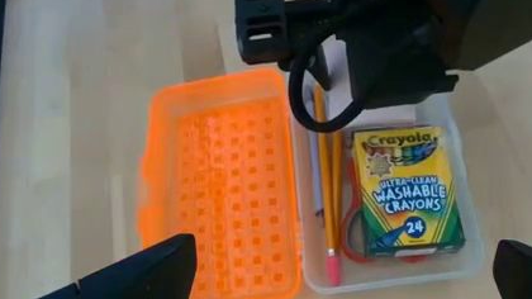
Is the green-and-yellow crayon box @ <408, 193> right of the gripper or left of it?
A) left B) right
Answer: B) right
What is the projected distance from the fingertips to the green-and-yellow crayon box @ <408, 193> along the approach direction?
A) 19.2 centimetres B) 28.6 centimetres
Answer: A) 19.2 centimetres
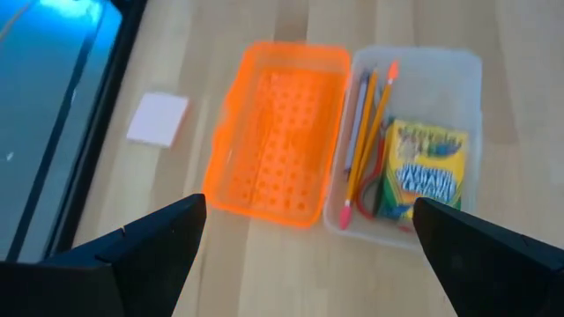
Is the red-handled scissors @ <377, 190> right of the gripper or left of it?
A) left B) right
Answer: B) right
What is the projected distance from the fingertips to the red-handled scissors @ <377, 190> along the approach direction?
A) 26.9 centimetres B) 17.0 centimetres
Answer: B) 17.0 centimetres
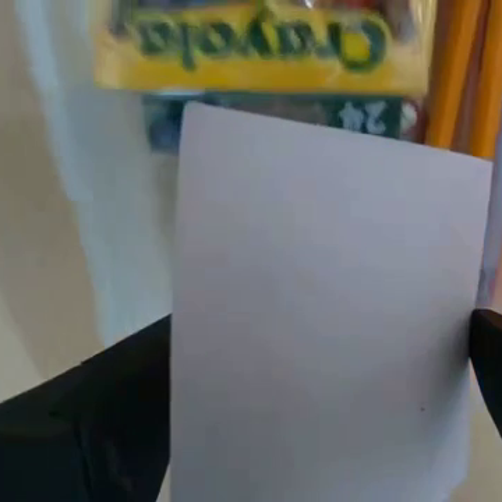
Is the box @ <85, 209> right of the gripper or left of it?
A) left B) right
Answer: A) left
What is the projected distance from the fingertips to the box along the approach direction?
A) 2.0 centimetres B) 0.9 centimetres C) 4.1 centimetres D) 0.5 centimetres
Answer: C) 4.1 centimetres
